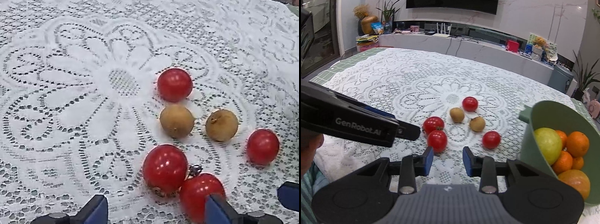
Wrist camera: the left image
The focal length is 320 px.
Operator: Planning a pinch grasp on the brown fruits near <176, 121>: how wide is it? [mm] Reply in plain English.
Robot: About 28 mm across.
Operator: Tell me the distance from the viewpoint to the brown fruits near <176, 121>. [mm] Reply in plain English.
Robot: Approximately 244 mm.
